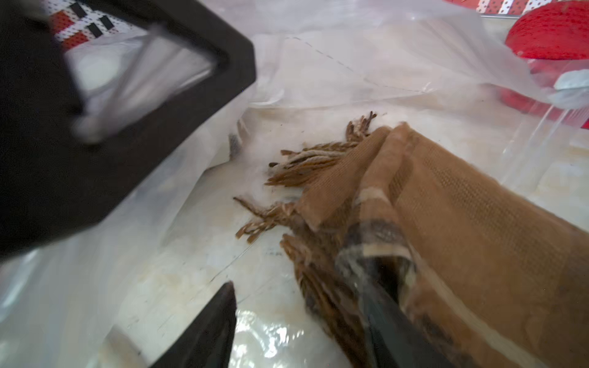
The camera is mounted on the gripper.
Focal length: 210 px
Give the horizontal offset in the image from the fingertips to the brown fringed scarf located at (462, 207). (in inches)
3.9 inches right
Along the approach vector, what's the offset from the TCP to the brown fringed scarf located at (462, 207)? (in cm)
4.1 centimeters
